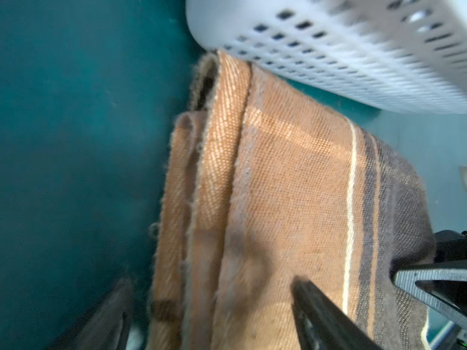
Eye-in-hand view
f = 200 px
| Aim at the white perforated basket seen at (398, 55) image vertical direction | up |
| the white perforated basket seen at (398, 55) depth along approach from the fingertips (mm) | 52 |
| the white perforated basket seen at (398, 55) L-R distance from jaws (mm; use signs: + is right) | 90 |
